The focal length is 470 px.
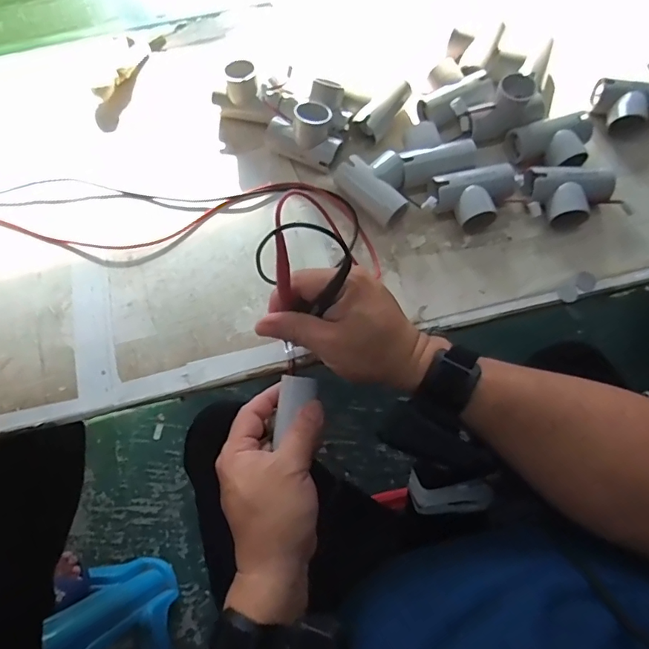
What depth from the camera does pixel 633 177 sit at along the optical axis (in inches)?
18.56

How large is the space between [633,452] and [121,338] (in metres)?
0.411

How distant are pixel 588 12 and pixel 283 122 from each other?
425mm

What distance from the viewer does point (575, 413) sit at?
12.57 inches

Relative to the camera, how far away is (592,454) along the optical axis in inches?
12.39

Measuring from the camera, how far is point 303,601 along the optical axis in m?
0.335

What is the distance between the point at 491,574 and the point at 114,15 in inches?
28.78

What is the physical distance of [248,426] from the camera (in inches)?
14.82

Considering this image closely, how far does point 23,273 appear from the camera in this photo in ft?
1.485

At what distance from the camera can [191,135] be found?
1.659ft

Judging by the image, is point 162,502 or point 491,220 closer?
point 491,220

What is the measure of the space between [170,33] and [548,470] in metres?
0.607

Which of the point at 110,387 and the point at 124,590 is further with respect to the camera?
the point at 124,590

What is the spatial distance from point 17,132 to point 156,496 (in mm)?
844

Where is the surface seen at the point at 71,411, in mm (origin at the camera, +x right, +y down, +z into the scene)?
(-223, 77, 407)

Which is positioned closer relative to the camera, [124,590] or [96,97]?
[96,97]

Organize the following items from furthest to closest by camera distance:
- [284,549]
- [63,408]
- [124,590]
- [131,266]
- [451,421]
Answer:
[124,590] → [131,266] → [63,408] → [451,421] → [284,549]

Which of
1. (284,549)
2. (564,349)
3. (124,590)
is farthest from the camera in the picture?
(124,590)

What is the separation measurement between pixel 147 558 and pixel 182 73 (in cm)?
97.9

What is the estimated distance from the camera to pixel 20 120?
519 mm

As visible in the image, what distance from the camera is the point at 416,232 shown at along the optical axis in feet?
1.518

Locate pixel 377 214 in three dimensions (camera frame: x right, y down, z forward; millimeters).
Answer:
(51, -105, 444)

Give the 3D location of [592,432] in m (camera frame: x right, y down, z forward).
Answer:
(0.177, 0.071, 0.313)
